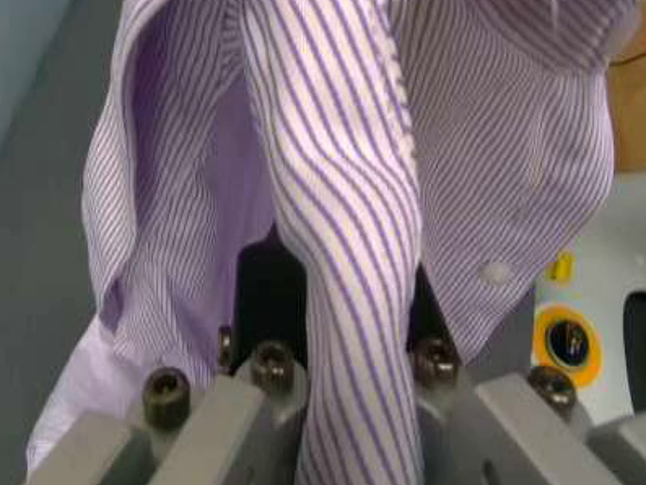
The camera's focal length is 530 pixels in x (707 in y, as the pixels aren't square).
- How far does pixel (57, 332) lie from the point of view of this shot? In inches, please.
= 18.9
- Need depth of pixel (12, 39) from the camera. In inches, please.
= 22.8
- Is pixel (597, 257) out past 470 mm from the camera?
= Yes.
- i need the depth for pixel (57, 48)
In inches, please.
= 25.2
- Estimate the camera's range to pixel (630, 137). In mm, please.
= 1128
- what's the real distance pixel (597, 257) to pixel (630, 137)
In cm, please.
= 50.0
